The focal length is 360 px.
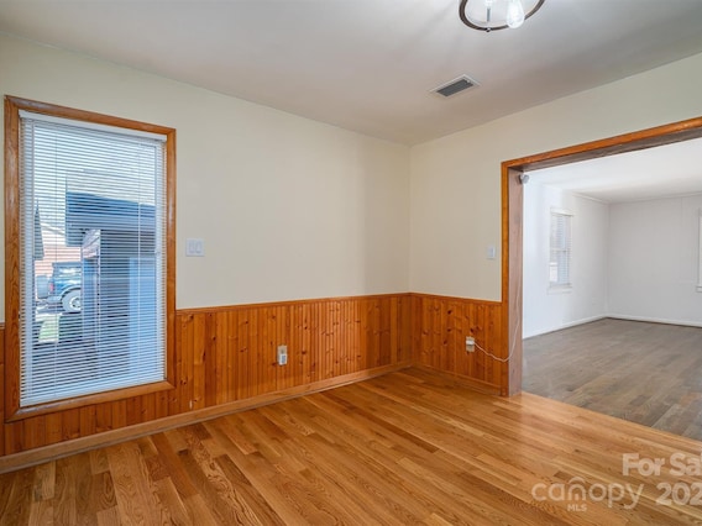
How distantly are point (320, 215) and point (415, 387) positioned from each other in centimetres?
192

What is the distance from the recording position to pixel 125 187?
254 cm

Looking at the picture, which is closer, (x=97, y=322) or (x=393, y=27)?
(x=393, y=27)

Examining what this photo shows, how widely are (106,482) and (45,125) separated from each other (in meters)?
2.19

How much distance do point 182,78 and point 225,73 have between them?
14.2 inches

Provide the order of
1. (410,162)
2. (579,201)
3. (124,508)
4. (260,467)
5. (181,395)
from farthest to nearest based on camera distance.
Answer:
(579,201), (410,162), (181,395), (260,467), (124,508)

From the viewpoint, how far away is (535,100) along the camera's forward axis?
294 cm

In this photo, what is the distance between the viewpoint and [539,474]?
206 cm

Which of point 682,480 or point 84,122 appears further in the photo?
point 84,122

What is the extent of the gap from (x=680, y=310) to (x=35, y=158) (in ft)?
31.2

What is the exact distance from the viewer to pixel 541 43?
7.04 feet

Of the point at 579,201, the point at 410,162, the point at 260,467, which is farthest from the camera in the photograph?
the point at 579,201

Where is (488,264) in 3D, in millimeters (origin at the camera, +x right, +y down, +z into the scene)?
(1330, 18, 3438)

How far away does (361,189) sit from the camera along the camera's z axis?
12.3 ft

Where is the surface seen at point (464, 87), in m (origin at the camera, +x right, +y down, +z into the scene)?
(0.85, -1.33, 2.69)

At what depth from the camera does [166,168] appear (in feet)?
8.76

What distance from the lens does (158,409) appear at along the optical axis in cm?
262

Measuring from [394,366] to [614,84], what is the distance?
3189 millimetres

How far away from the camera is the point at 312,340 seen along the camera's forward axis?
11.1 feet

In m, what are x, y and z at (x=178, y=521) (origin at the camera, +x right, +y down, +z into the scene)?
(-0.82, 1.23, 1.71)

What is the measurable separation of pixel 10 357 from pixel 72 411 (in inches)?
19.4

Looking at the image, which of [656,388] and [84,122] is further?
[656,388]

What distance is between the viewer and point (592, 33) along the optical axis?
205cm
